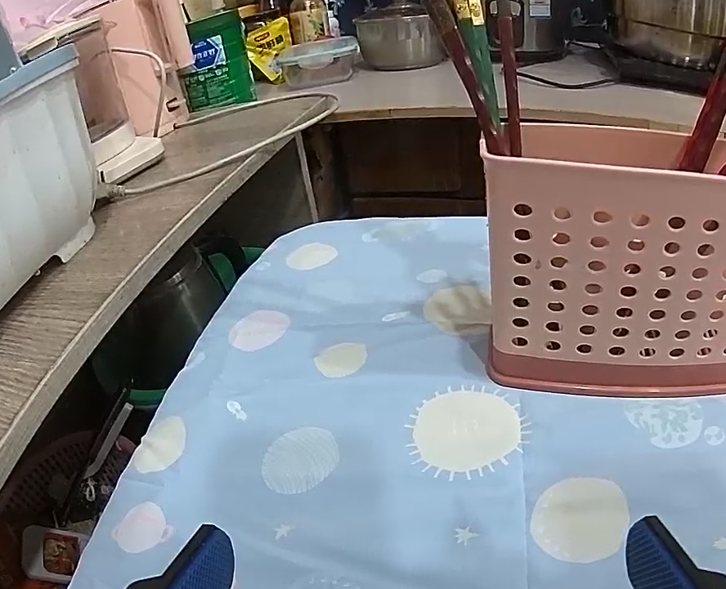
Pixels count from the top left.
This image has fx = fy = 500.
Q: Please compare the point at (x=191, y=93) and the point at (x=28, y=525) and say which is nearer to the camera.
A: The point at (x=28, y=525)
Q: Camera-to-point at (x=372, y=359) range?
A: 33.1 cm
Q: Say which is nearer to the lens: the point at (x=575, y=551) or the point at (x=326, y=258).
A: The point at (x=575, y=551)
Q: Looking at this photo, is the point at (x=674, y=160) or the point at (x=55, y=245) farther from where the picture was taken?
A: The point at (x=55, y=245)
